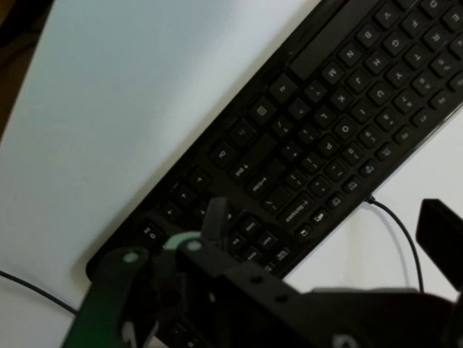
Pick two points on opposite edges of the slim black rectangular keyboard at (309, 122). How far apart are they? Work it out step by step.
Actual span ~ 13.6 cm
Endpoints: (259, 70), (373, 189)
Apparent span = sqrt((373 - 259)**2 + (189 - 70)**2) = 165 px
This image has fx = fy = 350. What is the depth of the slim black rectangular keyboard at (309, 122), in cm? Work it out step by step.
Depth = focal length * actual span / apparent span = 350 * 13.6 / 165 = 28.8 cm
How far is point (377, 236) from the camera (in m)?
0.327
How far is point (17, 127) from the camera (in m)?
0.300
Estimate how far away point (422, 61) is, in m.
0.272
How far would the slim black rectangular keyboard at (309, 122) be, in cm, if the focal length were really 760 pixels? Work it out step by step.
Depth = focal length * actual span / apparent span = 760 * 13.6 / 165 = 62.6 cm
